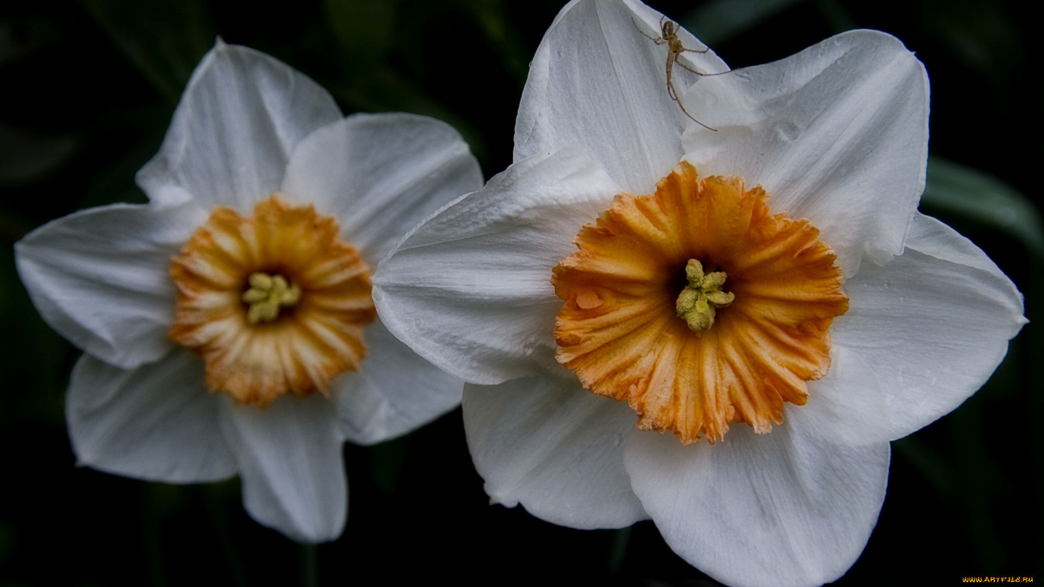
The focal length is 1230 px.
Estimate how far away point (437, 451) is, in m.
0.259
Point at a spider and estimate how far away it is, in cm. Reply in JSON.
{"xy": [675, 58], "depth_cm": 17.4}
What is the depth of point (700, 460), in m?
0.181
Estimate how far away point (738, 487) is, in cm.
18.0
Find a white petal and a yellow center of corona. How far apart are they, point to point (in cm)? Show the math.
White petal: pixel (825, 139), depth ≈ 17.2 cm
Yellow center of corona: pixel (697, 306), depth ≈ 17.8 cm
Gap in the image plane ≈ 2.9 cm
Depth gap = 17.8 - 17.2 = 0.6 cm
Total distance = sqrt(gap in the image plane^2 + depth gap^2) = sqrt(2.9^2 + 0.6^2) = 3.0 cm
